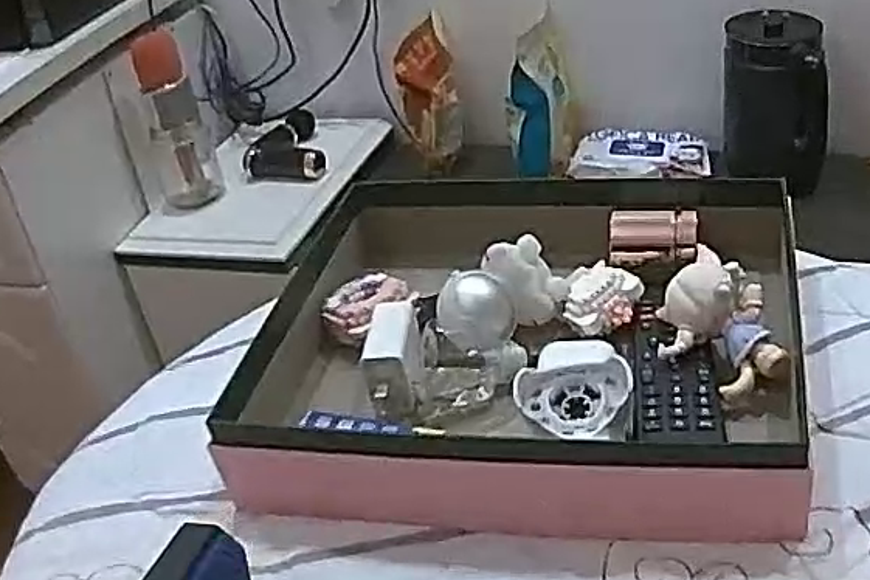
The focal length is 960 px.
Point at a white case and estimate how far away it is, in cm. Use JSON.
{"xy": [574, 394], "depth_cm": 46.4}
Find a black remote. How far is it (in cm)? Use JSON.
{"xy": [680, 399], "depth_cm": 47.2}
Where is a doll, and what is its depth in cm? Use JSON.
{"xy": [711, 306], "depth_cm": 49.1}
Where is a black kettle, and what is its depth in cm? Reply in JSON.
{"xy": [776, 120], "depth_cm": 120.6}
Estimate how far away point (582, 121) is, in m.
1.419
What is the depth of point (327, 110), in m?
1.510
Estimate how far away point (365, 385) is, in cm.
53.3
